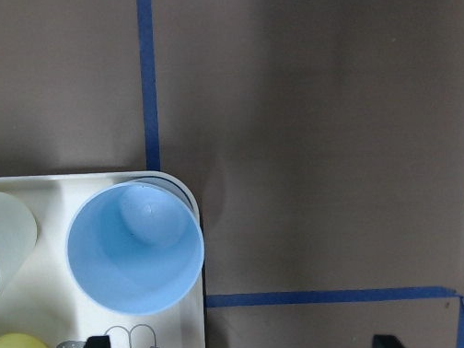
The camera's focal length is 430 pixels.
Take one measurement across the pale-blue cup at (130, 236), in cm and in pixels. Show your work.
Physical size ~ 8.5 cm
Edge pixels: (114, 185), (156, 312)
Apparent size = sqrt((156 - 114)**2 + (312 - 185)**2) = 134 px
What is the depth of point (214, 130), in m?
0.309
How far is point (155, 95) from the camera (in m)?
0.304
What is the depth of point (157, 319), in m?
0.335
